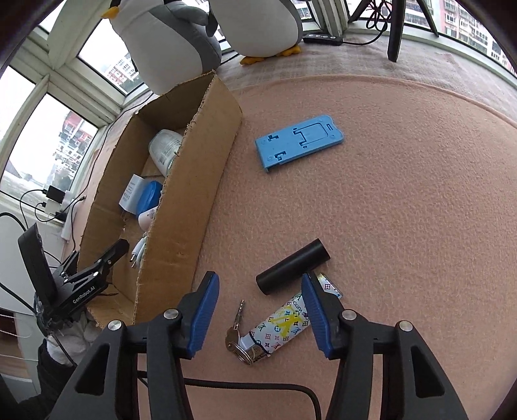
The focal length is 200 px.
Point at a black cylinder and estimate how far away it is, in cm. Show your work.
Location: (313, 254)
Endpoints: (259, 288), (324, 248)
Size in the image = sqrt((324 - 259)**2 + (288 - 248)**2) = 76 px
True size ~ 5.1 cm
Depth = focal length * true size / size in the image = 200 * 5.1 / 76 = 13.4 cm
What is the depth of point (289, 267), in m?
0.127
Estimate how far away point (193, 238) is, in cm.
15.7
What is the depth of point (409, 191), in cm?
11.8
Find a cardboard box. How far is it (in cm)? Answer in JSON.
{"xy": [202, 107], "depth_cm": 13.6}
